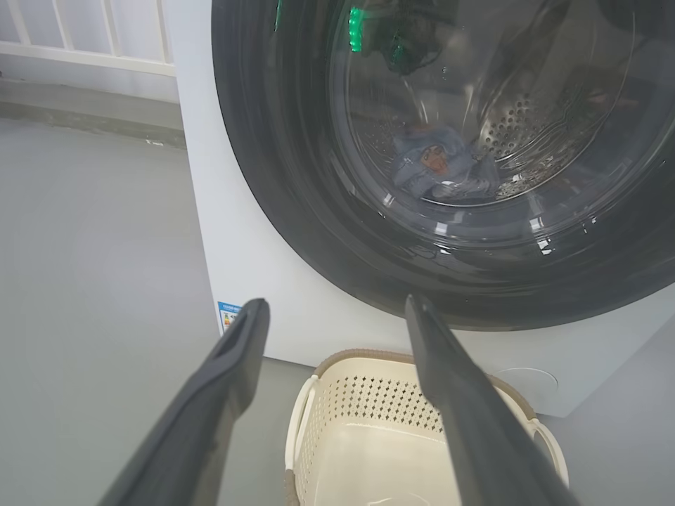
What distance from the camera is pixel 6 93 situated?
109.8cm

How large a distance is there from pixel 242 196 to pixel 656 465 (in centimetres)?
73.9

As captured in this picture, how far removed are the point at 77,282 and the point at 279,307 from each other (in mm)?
445

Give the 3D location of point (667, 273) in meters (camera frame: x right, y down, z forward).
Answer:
(0.307, 0.020, 0.302)

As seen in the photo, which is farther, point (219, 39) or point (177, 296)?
point (177, 296)

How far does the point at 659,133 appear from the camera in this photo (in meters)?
0.266

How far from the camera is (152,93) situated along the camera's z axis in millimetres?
1135

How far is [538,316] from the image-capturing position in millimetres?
361

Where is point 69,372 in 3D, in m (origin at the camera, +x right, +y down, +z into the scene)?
(-0.406, 0.182, 0.527)

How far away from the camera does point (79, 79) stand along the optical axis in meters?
1.157

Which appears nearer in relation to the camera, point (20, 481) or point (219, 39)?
point (219, 39)

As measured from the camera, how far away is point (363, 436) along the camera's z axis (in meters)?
0.509

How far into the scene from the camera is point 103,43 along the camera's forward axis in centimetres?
102.3

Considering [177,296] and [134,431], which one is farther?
[177,296]

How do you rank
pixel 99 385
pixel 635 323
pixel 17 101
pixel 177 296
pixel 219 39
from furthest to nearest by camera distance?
pixel 17 101 > pixel 177 296 > pixel 99 385 > pixel 635 323 > pixel 219 39

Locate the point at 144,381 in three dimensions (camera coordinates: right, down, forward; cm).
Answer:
(-29.3, 19.6, 53.2)

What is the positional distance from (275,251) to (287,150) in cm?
14.4

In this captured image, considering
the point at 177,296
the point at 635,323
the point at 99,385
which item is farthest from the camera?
the point at 177,296

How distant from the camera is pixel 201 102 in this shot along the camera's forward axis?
0.331 meters

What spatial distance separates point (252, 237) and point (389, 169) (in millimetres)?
184

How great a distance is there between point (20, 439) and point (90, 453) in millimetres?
97

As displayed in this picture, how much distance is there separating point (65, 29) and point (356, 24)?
121.8 centimetres

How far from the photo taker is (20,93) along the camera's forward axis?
111.3 centimetres
